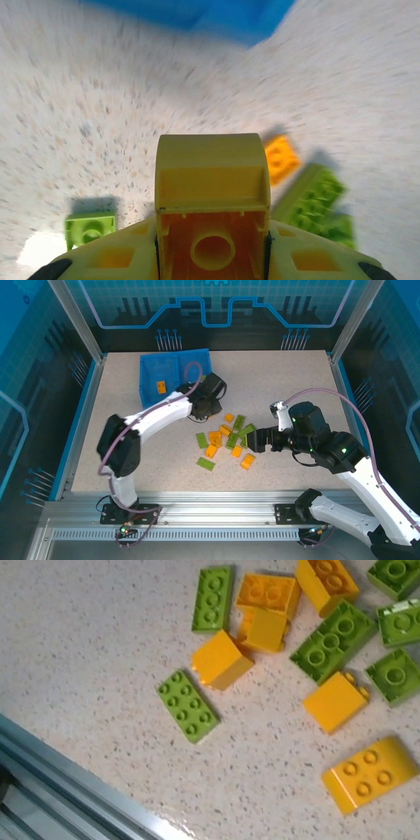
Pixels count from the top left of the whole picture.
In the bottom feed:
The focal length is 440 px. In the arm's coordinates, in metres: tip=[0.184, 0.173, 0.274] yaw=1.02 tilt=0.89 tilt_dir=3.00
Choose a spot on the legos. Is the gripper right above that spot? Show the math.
Legos: at (332, 639)
Where the gripper would land: (363, 810)
Error right in the image ≈ -0.008 m
Error up in the image ≈ 0.128 m
Image right, in the arm's axes = (cos(yaw), sin(yaw)) = (cos(1.02), sin(1.02)) = (0.523, 0.852)
Image up, in the arm's axes = (-sin(yaw), cos(yaw)) = (-0.852, 0.523)
Move = error right × image right + error up × image up = -0.008 × (0.523, 0.852) + 0.128 × (-0.852, 0.523) = (-0.113, 0.060) m
Goal = tip + move = (0.184, 0.173) + (-0.113, 0.060) = (0.071, 0.233) m
Distance to move = √((-0.113)² + 0.060²) = 0.128 m
Lined up (within 0.02 m)? 0.128 ≥ 0.02, so no
